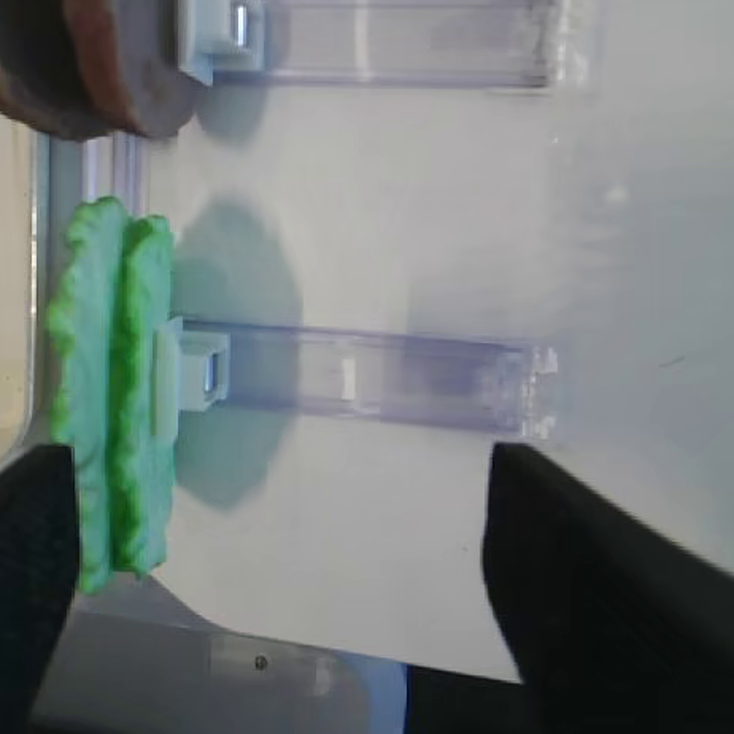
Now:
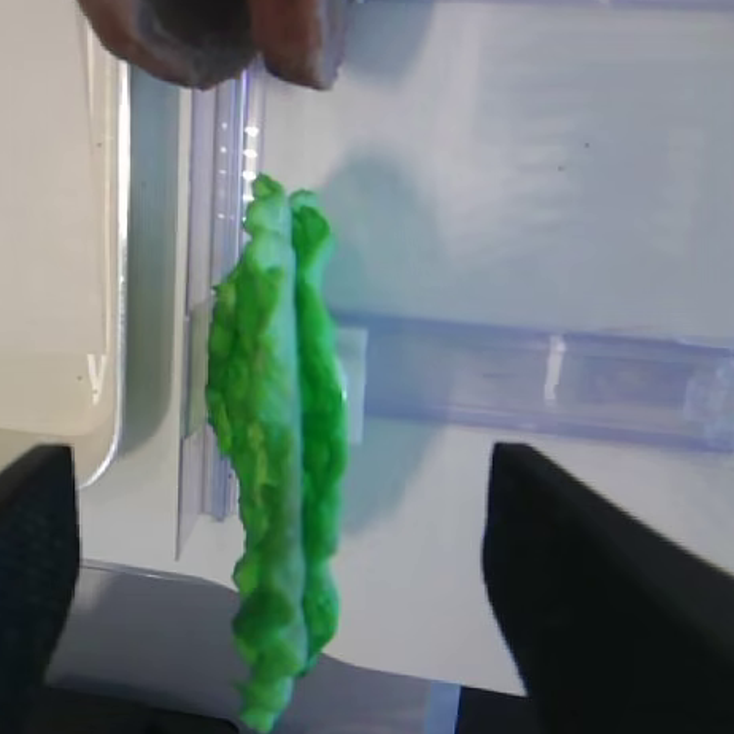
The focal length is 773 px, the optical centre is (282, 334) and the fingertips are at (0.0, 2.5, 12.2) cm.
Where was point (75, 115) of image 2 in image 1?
[5, 173]
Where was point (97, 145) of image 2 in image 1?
[23, 195]
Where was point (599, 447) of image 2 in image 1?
[420, 430]
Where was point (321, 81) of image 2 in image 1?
[147, 131]
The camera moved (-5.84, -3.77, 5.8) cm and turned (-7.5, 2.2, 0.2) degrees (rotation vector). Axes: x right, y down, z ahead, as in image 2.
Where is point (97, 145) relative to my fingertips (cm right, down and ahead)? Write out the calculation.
In image 1: (23, 195)
Lens distortion: small
With the camera's turn undone = (23, 195) rotated by (7.5, -2.2, -0.2) degrees = (-20, 86)
Shift in x = -20 - 97 = -117 px
Pixels from centre = -20 - 282 = -302 px
Depth = (focal length * move right - pixels from centre * move ahead) / shift = (773 * (-5.84) - (-302) * 5.8) / (-117) = (-4514.32 - (-1751.6)) / (-117) = -2762.72 / (-117) = 23.6 cm
Right of the camera = (x - centre x) * depth / focal length = (97 - 282) * 23.6 / 773 = -5.6 cm
Down from the camera = (y - centre y) * depth / focal length = (145 - 334) * 23.6 / 773 = -5.8 cm
From the fingertips = (right, down, depth) - fingertips = (-5.6, -5.8, 23.6) - (0.0, 2.5, 12.2) = (-5.6, -8.3, 11.4) cm
If I closed now, would that point be between the fingertips? no
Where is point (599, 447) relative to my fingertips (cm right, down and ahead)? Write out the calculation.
In image 1: (420, 430)
Lens distortion: small
With the camera's turn undone = (420, 430) rotated by (7.5, -2.2, -0.2) degrees = (389, 328)
Shift in x = 389 - 599 = -210 px
Pixels from centre = 389 - 282 = 107 px
Depth = (focal length * move right - pixels from centre * move ahead) / shift = (773 * (-5.84) - 107 * 5.8) / (-210) = (-4514.32 - 620.6) / (-210) = -5134.92 / (-210) = 24.5 cm
Right of the camera = (x - centre x) * depth / focal length = (599 - 282) * 24.5 / 773 = 10.0 cm
Down from the camera = (y - centre y) * depth / focal length = (447 - 334) * 24.5 / 773 = 3.6 cm
From the fingertips = (right, down, depth) - fingertips = (10.0, 3.6, 24.5) - (0.0, 2.5, 12.2) = (10.0, 1.1, 12.3) cm
If I closed now, would that point be between the fingertips? no
